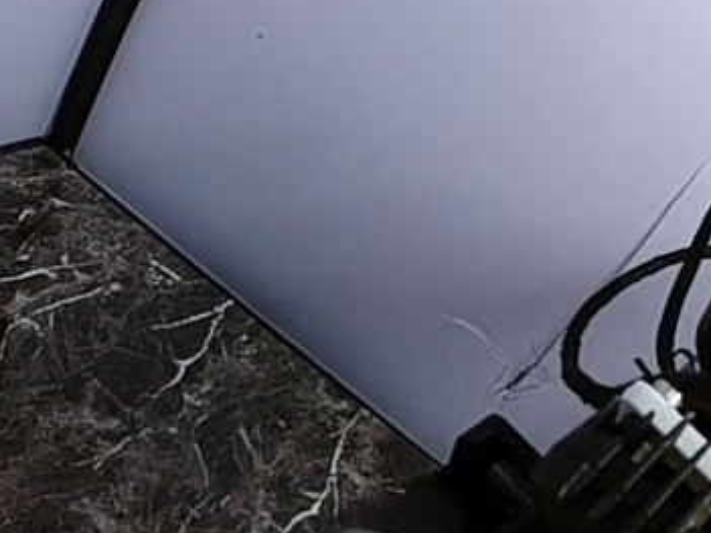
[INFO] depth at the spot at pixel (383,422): 69.6 centimeters
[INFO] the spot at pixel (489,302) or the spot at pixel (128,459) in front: the spot at pixel (128,459)
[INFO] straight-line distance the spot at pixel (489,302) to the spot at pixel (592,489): 60.8 centimeters
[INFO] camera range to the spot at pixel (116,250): 66.9 centimeters
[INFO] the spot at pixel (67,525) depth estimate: 41.3 centimeters
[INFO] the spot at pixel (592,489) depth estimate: 9.5 centimeters
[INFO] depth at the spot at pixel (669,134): 58.6 centimeters
